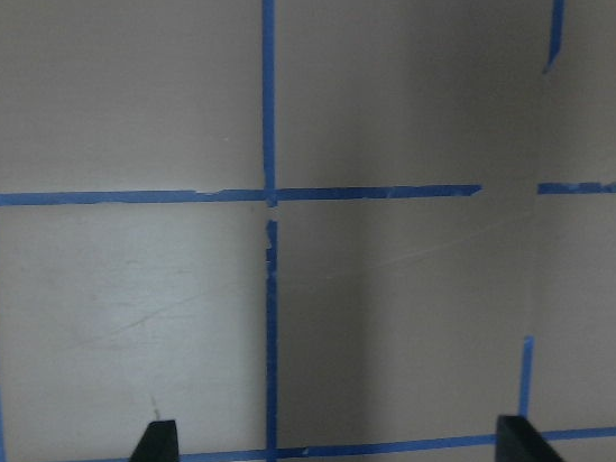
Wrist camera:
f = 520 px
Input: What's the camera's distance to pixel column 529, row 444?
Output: Around 12.7 cm.
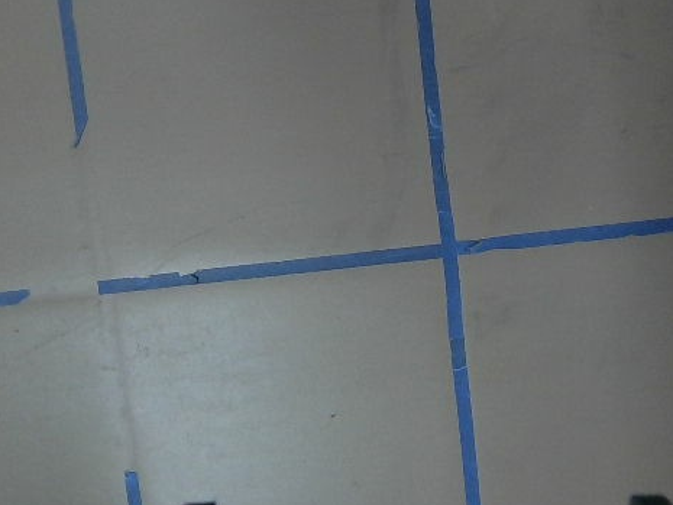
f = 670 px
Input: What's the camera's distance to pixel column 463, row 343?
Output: Around 46.7 cm.
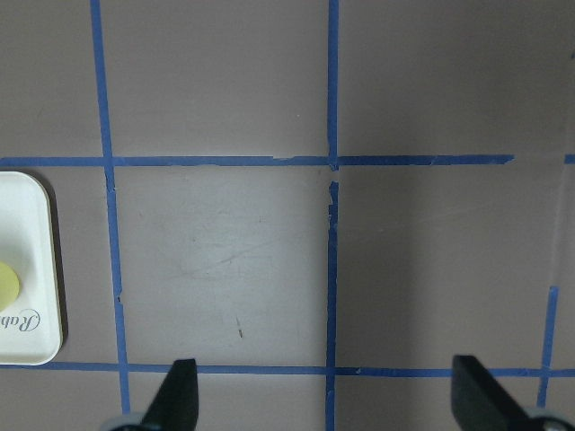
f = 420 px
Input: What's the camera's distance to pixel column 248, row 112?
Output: Around 43.4 cm.
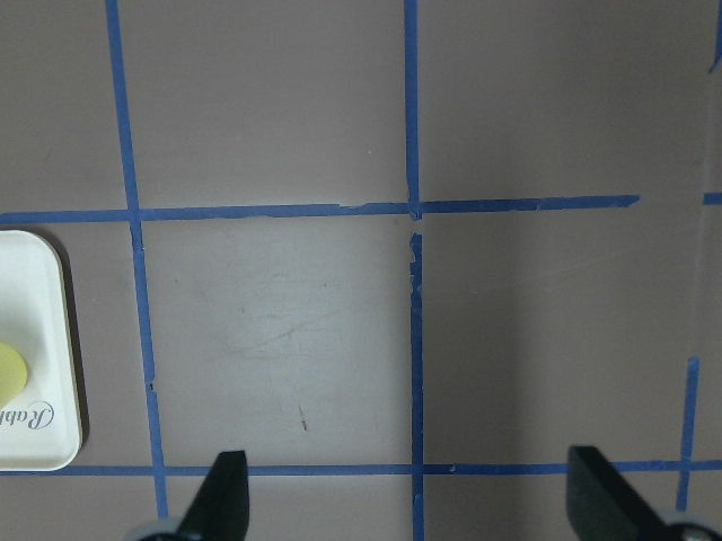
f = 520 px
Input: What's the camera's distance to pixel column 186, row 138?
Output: Around 43.8 cm.
